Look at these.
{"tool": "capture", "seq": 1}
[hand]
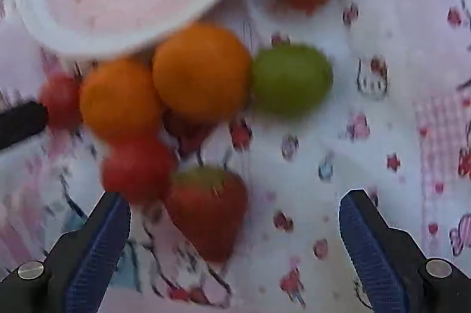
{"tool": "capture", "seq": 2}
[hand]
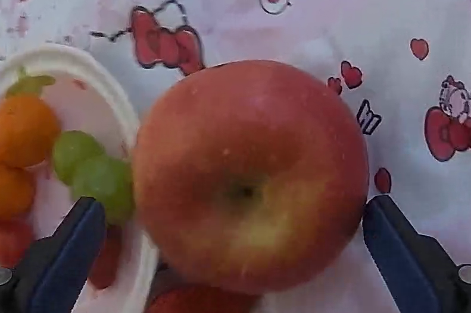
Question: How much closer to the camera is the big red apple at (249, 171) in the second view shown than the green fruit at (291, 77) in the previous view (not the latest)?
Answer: 3.8 cm

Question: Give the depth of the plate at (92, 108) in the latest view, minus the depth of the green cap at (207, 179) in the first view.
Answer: 5.3 cm

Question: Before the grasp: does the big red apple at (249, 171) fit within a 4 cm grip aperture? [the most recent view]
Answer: No

